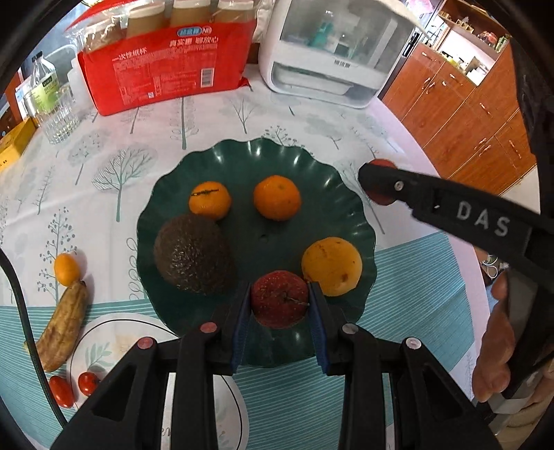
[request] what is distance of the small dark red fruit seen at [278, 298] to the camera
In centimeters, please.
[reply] 10 cm.
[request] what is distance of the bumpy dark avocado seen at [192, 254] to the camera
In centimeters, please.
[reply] 14 cm.
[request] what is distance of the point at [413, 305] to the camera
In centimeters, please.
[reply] 23 cm.
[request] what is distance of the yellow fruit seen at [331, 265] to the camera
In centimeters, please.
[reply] 17 cm.
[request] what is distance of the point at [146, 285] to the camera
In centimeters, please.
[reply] 15 cm.
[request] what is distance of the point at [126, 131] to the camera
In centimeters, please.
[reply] 24 cm.
